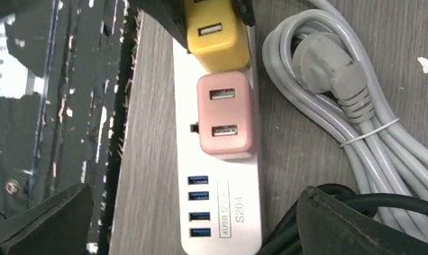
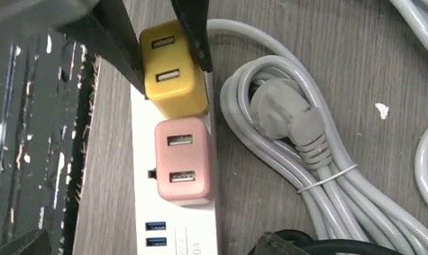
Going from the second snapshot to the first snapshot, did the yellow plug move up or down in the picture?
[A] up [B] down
[A] up
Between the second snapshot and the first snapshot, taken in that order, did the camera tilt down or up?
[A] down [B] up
[A] down
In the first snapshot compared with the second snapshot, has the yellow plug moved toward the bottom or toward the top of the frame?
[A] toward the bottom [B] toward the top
[B] toward the top
